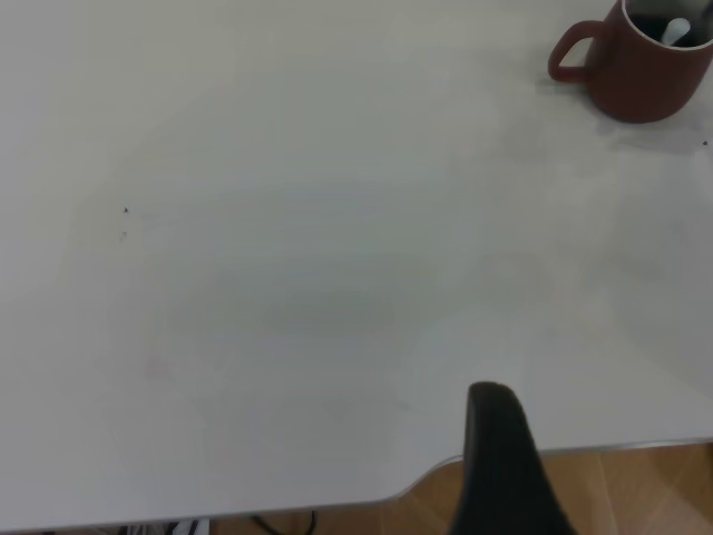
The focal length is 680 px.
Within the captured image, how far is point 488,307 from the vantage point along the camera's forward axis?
1.679ft

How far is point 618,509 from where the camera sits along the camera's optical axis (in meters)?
1.467

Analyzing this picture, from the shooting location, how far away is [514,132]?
1.903 feet

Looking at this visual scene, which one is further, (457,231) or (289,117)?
(289,117)

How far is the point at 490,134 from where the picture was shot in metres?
0.578

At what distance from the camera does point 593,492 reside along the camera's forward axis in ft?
4.856

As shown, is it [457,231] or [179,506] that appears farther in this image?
[457,231]

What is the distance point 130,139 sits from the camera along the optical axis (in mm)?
569

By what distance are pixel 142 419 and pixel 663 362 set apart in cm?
37.0

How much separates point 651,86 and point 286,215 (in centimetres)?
29.9

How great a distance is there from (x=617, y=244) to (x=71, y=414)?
0.421 meters

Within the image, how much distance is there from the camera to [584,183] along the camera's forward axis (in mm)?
560

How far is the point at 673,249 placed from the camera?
0.536 m

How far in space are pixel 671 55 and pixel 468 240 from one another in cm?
19.7

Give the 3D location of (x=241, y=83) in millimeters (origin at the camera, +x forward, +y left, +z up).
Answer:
(596, 107, 168)

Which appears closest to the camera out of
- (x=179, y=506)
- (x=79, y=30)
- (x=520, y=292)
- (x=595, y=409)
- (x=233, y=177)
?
(x=179, y=506)

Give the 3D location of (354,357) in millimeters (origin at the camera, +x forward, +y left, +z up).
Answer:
(493, 7, -59)

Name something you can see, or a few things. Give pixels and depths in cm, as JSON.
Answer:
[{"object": "cup", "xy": [640, 67], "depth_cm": 52.2}, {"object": "spoon", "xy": [676, 30], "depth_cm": 54.4}]
